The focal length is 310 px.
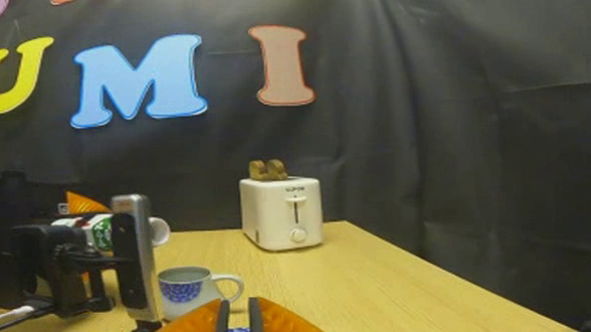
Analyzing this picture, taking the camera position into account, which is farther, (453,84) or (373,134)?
(373,134)

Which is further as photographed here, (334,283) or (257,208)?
(257,208)

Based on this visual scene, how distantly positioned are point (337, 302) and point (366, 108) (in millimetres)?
583

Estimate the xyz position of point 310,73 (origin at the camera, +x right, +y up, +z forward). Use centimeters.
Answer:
(5.1, 27.5, 77.2)

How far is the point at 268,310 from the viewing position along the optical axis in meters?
0.120

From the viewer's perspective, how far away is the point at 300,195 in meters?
0.561

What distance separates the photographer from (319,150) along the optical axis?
0.779 m

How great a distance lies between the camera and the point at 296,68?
30.00 inches

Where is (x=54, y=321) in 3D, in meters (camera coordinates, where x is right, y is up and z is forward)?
(-0.264, -0.200, 0.217)

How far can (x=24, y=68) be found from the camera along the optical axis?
1.829 ft

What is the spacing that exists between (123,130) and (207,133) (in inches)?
8.23

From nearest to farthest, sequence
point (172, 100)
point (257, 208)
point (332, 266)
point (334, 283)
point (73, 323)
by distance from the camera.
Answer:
1. point (73, 323)
2. point (334, 283)
3. point (332, 266)
4. point (257, 208)
5. point (172, 100)

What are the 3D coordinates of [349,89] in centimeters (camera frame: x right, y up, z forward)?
(15.5, 23.5, 78.7)

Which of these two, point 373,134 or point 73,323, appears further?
point 373,134

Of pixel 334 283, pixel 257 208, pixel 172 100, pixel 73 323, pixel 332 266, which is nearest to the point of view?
pixel 73 323

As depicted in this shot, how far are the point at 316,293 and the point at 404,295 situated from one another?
122mm

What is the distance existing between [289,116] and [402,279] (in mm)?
513

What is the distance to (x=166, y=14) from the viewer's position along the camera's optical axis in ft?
2.215

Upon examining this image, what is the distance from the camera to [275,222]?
0.551 meters

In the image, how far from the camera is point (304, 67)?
0.768 meters

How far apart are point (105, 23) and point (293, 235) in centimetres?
79.6

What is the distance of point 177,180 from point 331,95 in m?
0.466

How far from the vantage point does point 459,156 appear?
2.135 feet
